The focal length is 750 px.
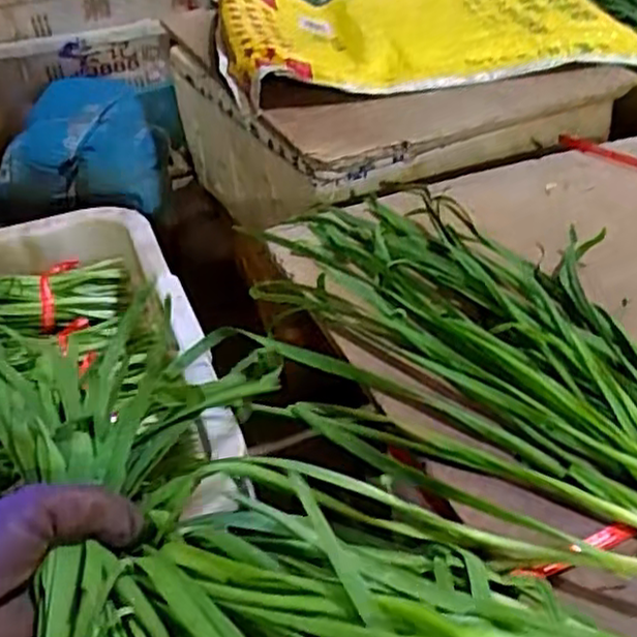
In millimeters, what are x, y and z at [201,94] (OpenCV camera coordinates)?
(-174, -333, 1106)

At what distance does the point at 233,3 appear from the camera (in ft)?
3.862

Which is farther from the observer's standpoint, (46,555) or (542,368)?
(542,368)

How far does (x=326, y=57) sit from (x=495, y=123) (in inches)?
12.61

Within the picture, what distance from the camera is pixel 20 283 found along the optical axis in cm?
78.5

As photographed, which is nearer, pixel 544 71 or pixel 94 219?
pixel 94 219

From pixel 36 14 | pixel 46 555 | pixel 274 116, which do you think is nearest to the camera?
pixel 46 555

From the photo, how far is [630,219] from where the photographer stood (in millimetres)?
735

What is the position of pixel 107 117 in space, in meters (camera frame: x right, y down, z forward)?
(-0.358, -0.341, 1.266)

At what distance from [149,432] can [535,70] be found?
76.0cm

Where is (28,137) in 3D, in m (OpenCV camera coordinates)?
(-0.484, -0.304, 1.256)

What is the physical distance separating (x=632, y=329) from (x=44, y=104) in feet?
3.911

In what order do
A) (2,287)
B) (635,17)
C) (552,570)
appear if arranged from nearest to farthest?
(552,570)
(2,287)
(635,17)

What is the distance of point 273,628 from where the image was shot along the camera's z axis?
1.083 feet

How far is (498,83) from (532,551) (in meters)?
0.672

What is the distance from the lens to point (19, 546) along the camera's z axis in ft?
1.183

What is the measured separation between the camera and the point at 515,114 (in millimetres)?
876

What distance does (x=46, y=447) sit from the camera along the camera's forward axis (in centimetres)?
39.7

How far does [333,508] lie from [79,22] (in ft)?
4.204

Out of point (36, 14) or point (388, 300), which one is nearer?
point (388, 300)

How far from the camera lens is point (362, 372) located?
574 millimetres

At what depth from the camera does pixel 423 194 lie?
811 millimetres

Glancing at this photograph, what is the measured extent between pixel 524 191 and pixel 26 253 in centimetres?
54.7
